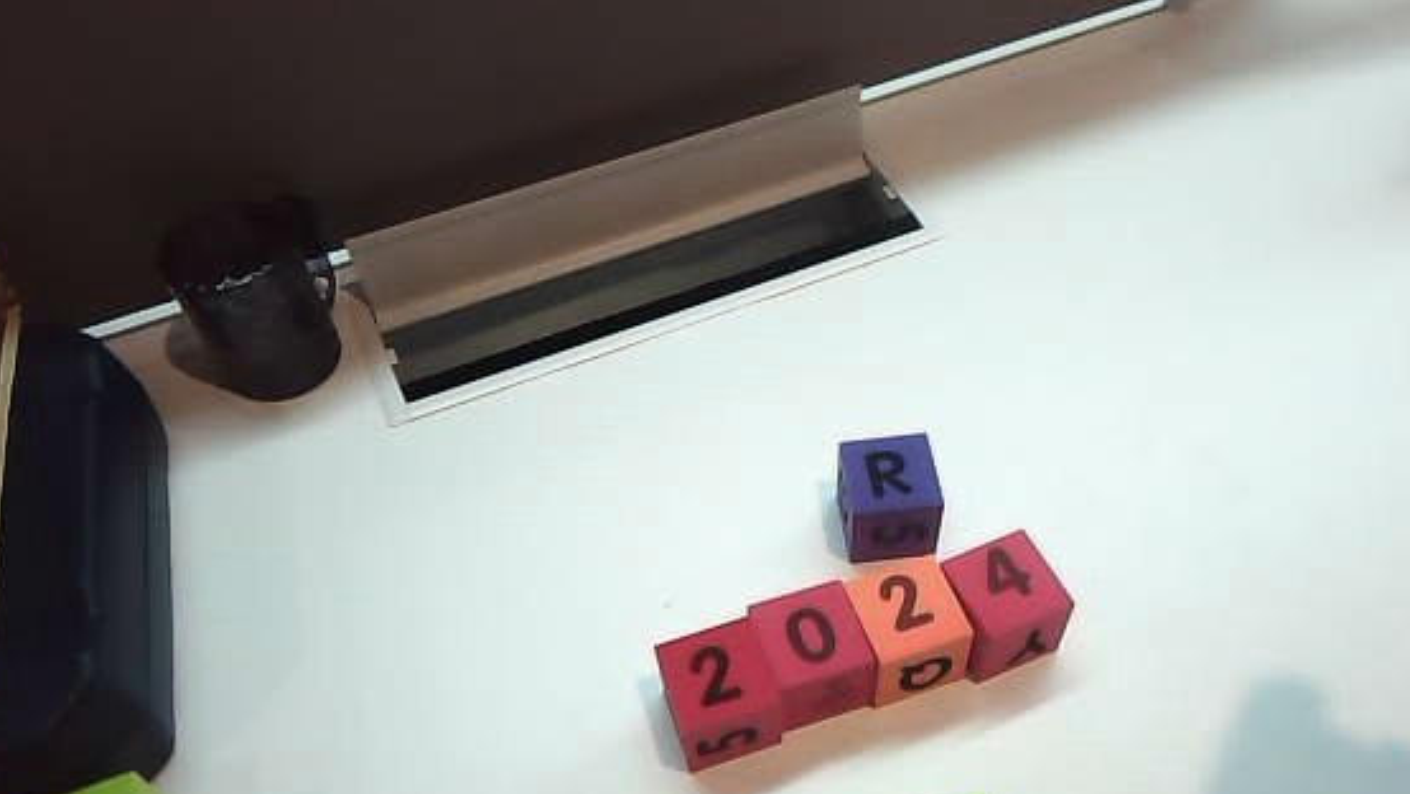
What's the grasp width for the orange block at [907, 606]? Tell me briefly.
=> The span of the orange block at [907, 606] from edge to edge is 1.9 inches.
